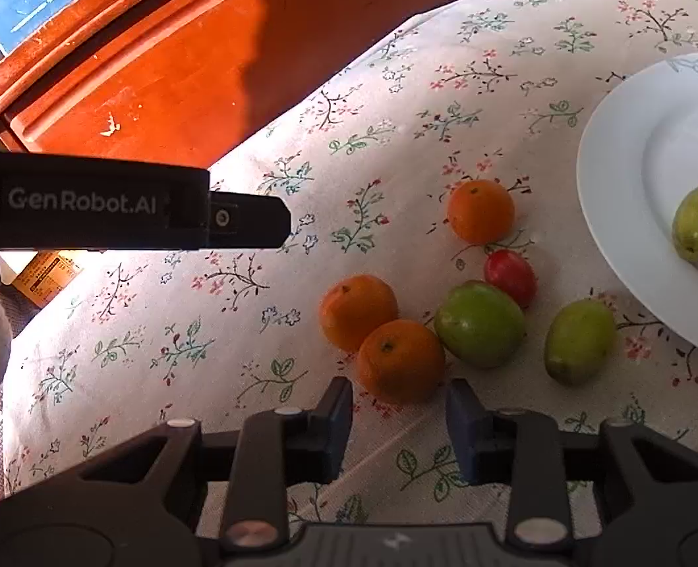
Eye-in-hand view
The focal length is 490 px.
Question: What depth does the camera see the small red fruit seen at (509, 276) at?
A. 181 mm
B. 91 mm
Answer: A

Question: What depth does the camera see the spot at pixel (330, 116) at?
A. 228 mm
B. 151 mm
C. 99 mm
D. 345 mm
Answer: D

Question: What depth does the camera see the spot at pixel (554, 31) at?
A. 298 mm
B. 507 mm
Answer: A

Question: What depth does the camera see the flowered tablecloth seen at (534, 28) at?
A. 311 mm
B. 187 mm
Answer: A

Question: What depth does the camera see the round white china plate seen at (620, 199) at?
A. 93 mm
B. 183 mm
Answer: B

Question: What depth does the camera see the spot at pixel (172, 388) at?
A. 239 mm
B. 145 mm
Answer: A

